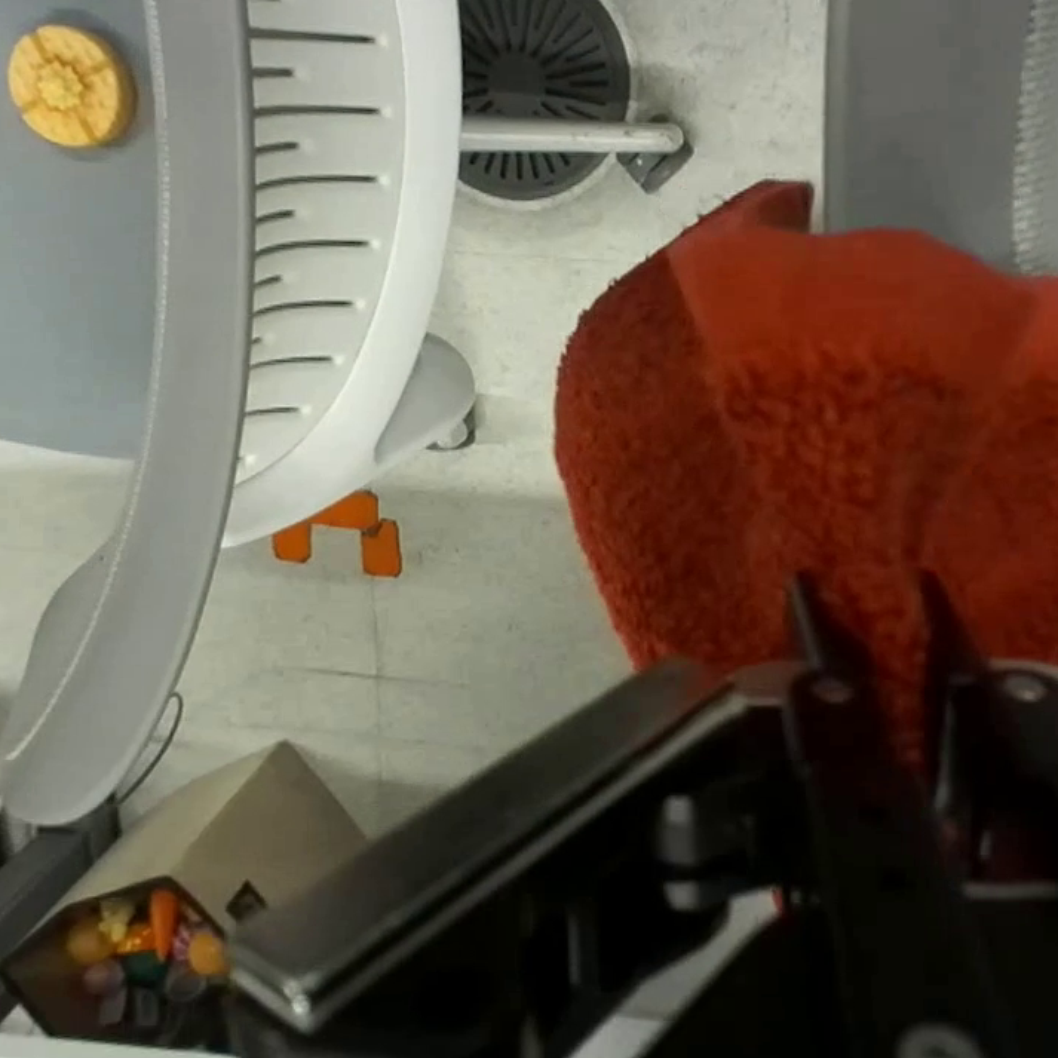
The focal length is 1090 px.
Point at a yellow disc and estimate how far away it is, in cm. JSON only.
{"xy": [70, 83], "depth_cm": 67.4}
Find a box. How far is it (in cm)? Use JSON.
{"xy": [248, 836], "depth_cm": 122.5}
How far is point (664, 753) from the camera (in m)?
0.114
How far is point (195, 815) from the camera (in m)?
1.236
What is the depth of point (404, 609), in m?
1.278
